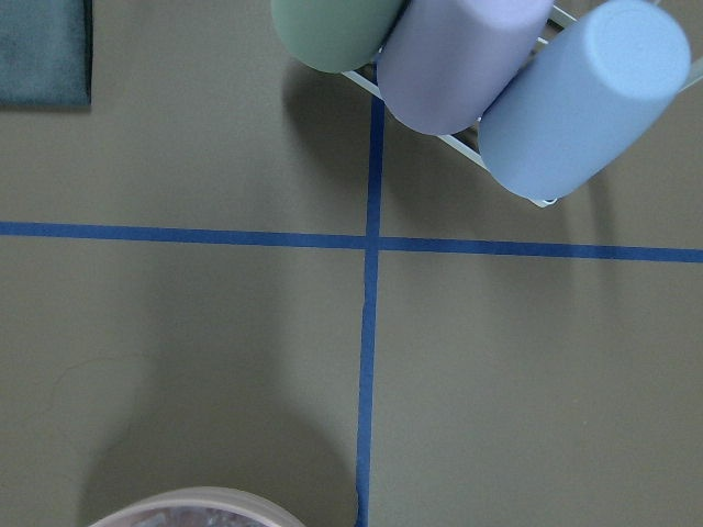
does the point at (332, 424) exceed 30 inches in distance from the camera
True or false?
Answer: false
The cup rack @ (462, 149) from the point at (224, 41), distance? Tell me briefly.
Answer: ~7.8 inches
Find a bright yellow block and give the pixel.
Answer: I can't find the bright yellow block in this picture.
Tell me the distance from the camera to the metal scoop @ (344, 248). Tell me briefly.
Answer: I can't see the metal scoop here.
